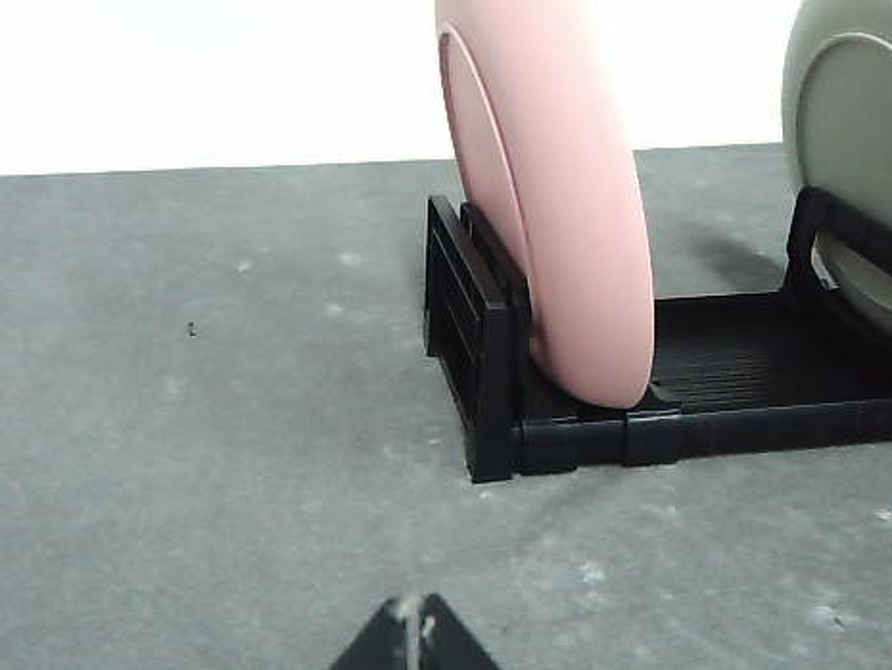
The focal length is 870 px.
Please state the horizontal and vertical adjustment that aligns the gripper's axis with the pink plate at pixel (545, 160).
right 0.039m and up 0.051m

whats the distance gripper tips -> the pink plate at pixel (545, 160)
0.184m

